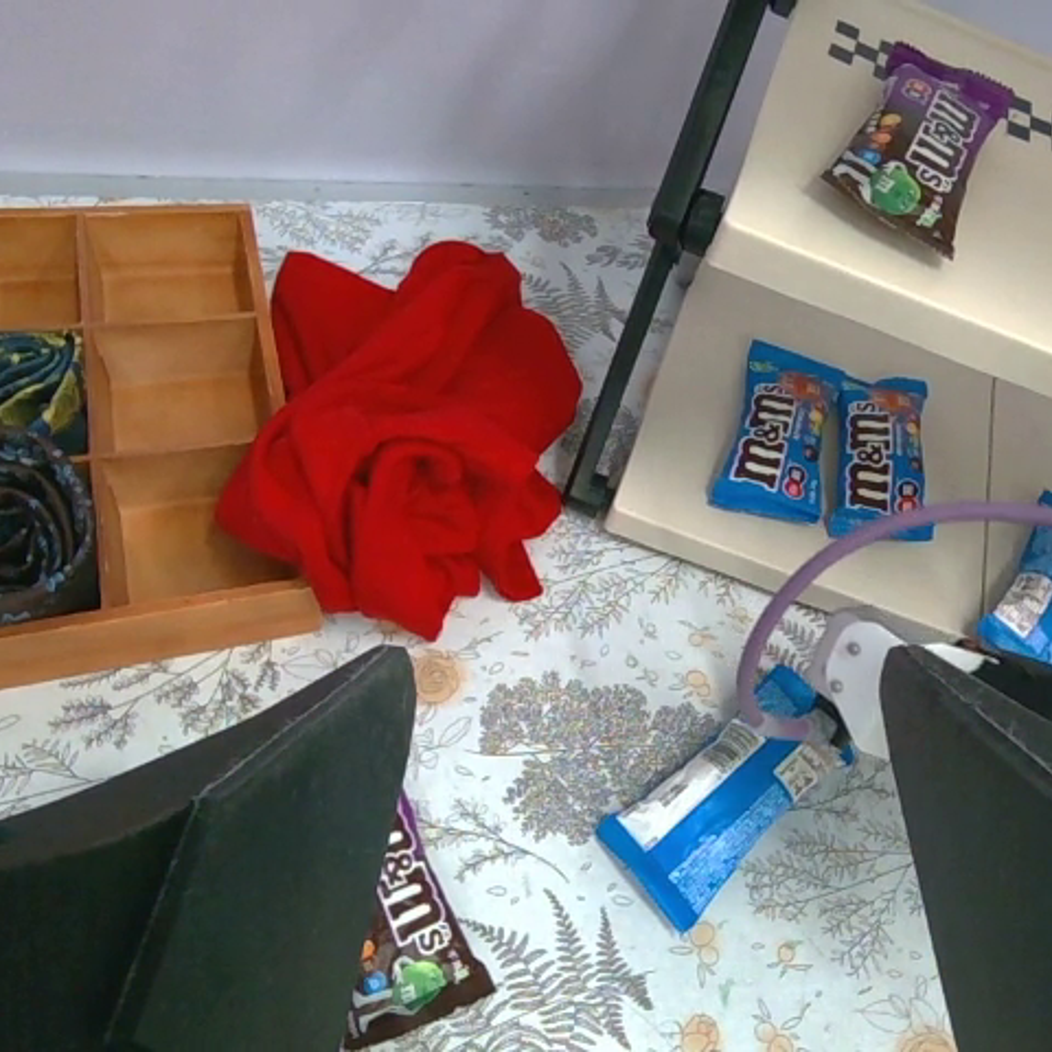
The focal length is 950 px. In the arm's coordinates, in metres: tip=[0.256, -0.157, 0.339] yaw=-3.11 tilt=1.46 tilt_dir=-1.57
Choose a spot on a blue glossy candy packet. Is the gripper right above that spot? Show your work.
Blue glossy candy packet: pixel (768, 483)
Going straight down, the gripper lands at: (466, 966)
Offset right in the image ≈ 0.139 m
Offset up in the image ≈ 0.258 m
Image right, in the arm's axes = (cos(yaw), sin(yaw)) = (cos(-3.11), sin(-3.11)) = (-1.000, -0.032)
Image up, in the arm's axes = (-sin(yaw), cos(yaw)) = (0.032, -1.000)
Move = offset right · image right + offset up · image up = 0.139 · (-1.000, -0.032) + 0.258 · (0.032, -1.000) = (-0.131, -0.262) m
New position = tip + move = (0.256, -0.157) + (-0.131, -0.262) = (0.125, -0.419) m
Length of the move = √((-0.131)² + (-0.262)²) = 0.293 m
Lined up (within 0.02 m)? 0.293 ≥ 0.02, so no
